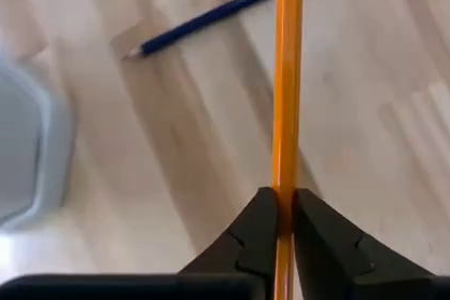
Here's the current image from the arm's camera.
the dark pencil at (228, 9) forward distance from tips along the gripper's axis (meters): 0.137
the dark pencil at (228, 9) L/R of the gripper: left
